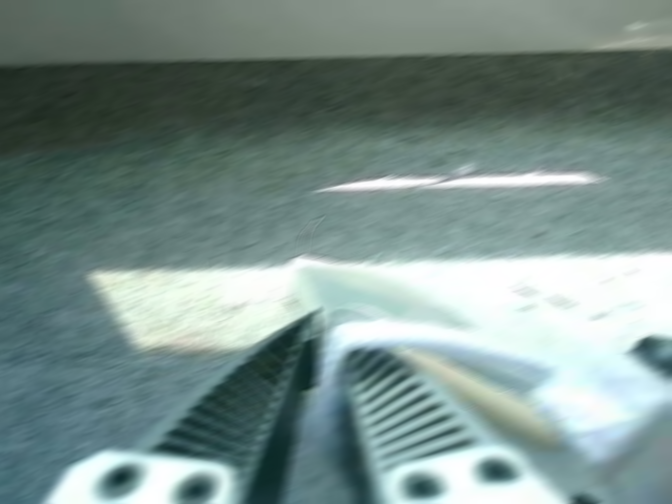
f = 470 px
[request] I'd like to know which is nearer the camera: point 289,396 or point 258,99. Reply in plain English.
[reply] Point 289,396, it seems.
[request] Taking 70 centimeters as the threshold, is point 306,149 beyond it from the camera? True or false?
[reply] False
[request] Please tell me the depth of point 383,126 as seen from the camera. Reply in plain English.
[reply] I'd say 40.3 centimeters.
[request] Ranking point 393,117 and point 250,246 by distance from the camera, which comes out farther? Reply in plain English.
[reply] point 393,117
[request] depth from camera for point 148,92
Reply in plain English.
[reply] Somewhere near 42.7 centimeters.
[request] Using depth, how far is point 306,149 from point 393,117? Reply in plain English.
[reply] It comes to 8.3 centimeters.
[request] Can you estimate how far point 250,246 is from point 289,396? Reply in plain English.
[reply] Around 23.4 centimeters.
